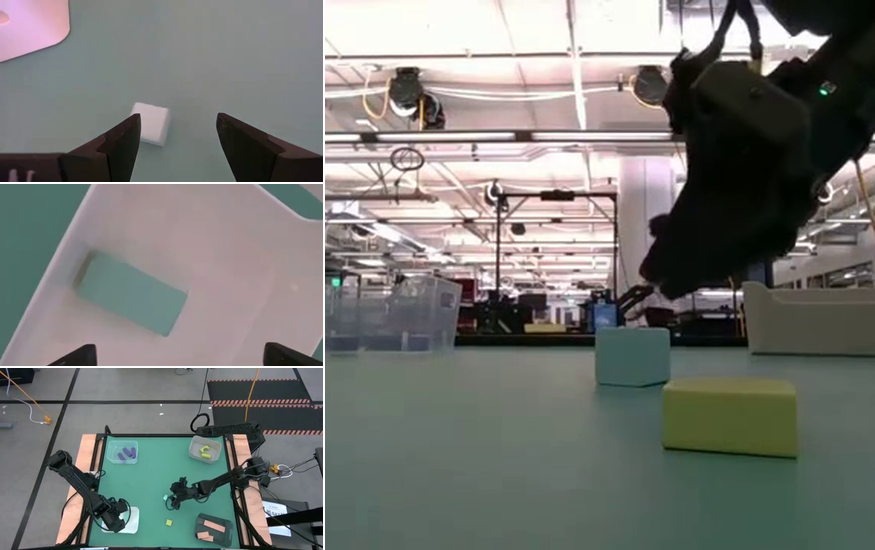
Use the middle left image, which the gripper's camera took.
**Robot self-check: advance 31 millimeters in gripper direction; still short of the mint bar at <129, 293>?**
Yes

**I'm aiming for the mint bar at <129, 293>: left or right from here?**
Left

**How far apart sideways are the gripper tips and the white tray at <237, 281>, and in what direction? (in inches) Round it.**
Right by 2 inches

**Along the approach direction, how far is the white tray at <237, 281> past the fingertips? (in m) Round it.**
0.09 meters

